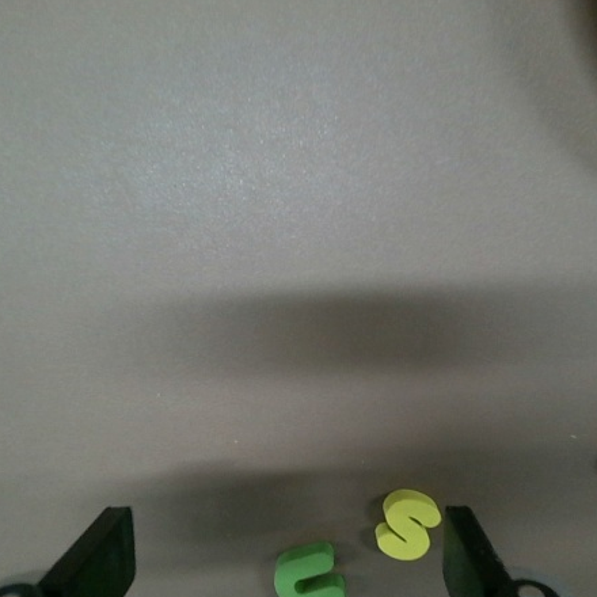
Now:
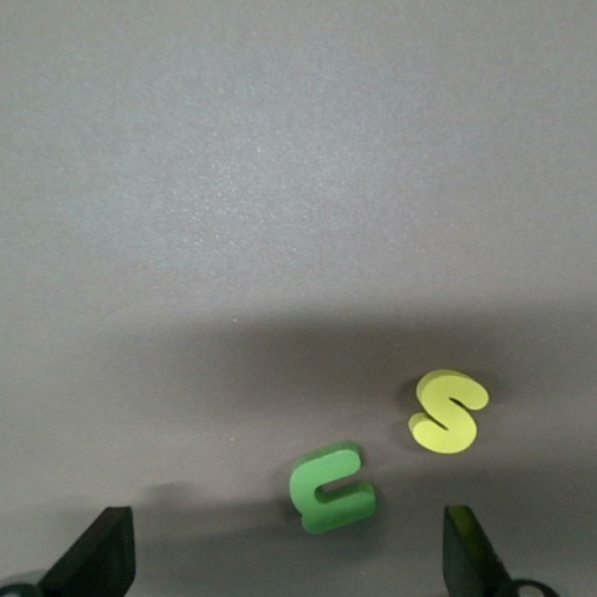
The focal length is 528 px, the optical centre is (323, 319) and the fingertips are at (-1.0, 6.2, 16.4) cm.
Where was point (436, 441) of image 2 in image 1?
[395, 550]
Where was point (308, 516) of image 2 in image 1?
out of view
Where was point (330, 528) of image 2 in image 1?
out of view
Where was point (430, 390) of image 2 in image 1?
[394, 509]
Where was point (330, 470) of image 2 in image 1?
[308, 569]
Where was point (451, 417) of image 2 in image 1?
[409, 531]
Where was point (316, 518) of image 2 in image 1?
out of view
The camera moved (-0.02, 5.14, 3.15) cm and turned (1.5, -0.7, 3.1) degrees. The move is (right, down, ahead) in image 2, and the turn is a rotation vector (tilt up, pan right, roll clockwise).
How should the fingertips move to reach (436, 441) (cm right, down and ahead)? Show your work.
Match in image 1: (395, 550)
Lens distortion: small
Corrected for the turn = (395, 550) rotated by (-1.5, 0.7, -3.1) degrees = (415, 563)
Shift in y = 563 - 441 = 122 px
Pixels from centre = 563 - 319 = 244 px
Depth = (focal length × move down - pixels from centre × move ahead) / shift = (528 × 5.14 - 244 × 3.15) / 122 = (2713.92 - 768.6) / 122 = 1945.32 / 122 = 15.9 cm
Right of the camera = (x - centre x) × depth / focal length = (436 - 323) × 15.9 / 528 = 3.4 cm
Down from the camera = (y - centre y) × depth / focal length = (441 - 319) × 15.9 / 528 = 3.7 cm
From the fingertips = (right, down, depth) - fingertips = (3.4, 3.7, 15.9) - (-1.0, 6.2, 16.4) = (4.4, -2.5, -0.5) cm
Between the fingers? no
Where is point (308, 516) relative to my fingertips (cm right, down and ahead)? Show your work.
Match in image 1: out of view, so can't triangulate
Depth by eye ≈ 16.1 cm
Right of the camera = (x - centre x) × depth / focal length = (308 - 323) × 16.1 / 528 = -0.5 cm
Down from the camera = (y - centre y) × depth / focal length = (516 - 319) × 16.1 / 528 = 6.0 cm
From the fingertips = (right, down, depth) - fingertips = (-0.5, 6.0, 16.1) - (-1.0, 6.2, 16.4) = (0.5, -0.2, -0.3) cm
Between the fingers? yes
